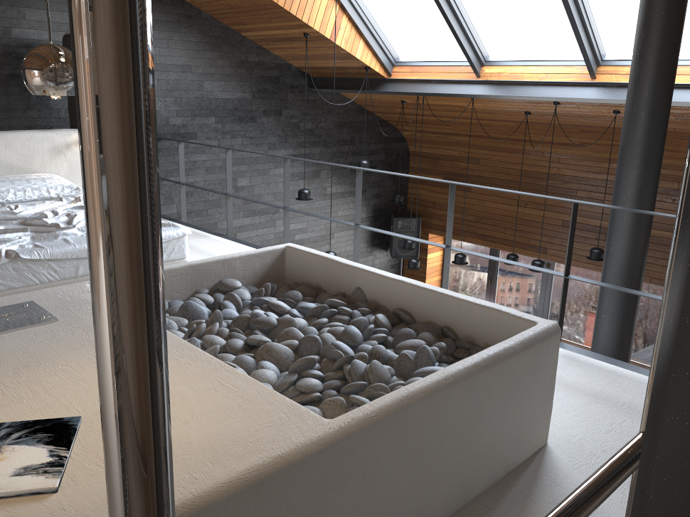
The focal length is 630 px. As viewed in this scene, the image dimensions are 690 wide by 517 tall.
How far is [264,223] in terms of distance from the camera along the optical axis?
8689mm

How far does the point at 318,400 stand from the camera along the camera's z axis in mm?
2477

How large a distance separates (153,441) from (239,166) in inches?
323

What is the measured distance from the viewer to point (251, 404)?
76.8 inches

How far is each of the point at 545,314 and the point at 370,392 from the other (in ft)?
26.1

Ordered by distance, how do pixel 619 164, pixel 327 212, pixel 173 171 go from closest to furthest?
pixel 619 164
pixel 173 171
pixel 327 212

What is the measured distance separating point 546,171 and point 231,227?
468 cm

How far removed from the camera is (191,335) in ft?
9.36

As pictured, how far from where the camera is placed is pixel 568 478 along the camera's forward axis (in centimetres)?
261

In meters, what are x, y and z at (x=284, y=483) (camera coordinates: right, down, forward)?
(-0.16, 0.60, 1.69)

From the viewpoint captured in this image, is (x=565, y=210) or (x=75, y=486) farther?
(x=565, y=210)

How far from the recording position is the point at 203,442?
173cm

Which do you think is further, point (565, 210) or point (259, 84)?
point (565, 210)

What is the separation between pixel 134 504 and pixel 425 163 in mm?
10388

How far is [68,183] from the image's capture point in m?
4.97

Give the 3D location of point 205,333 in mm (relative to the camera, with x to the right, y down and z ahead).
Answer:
(-631, 339, 2865)

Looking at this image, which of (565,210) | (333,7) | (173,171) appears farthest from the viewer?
(565,210)

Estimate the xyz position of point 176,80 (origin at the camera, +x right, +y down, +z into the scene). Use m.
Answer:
(-1.96, -2.08, 7.34)

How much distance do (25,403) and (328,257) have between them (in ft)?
6.52

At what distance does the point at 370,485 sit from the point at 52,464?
2.99ft

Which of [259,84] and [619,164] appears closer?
[619,164]

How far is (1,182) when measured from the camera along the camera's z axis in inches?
184

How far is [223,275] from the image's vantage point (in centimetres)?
361
